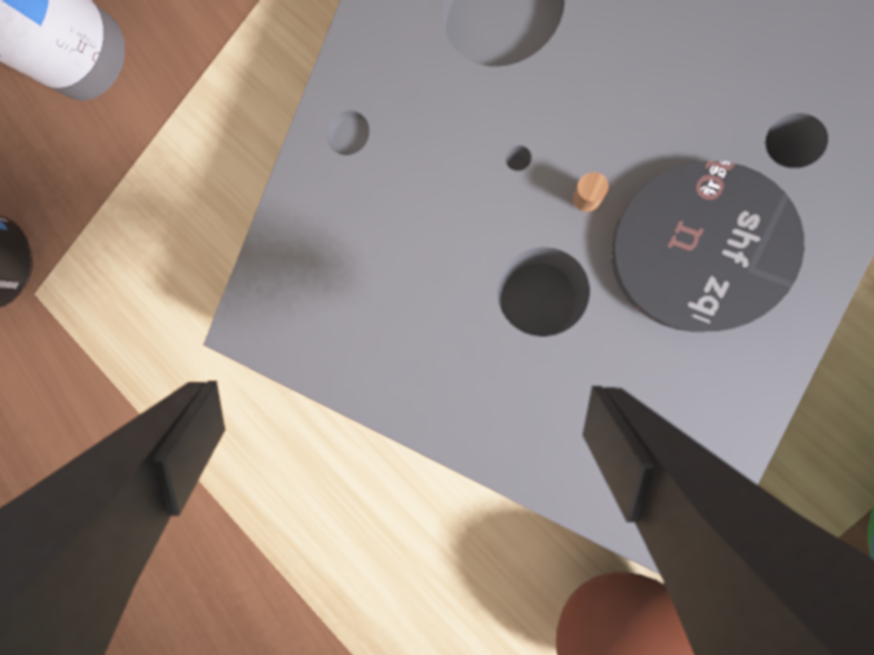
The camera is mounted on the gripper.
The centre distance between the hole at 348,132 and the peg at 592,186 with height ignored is 0.091 meters.
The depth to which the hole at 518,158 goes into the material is 0.012 meters.
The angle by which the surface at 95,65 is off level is 89°.
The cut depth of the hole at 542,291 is 0.042 meters.
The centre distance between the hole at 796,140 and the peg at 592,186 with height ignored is 0.065 meters.
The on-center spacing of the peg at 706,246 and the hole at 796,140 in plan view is 0.044 meters.
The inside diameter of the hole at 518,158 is 0.009 meters.
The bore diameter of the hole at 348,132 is 0.017 meters.
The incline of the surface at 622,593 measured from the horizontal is 75°.
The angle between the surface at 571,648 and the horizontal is 64°.
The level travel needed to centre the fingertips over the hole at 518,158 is 0.082 meters.
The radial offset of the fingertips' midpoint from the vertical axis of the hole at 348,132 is 0.101 meters.
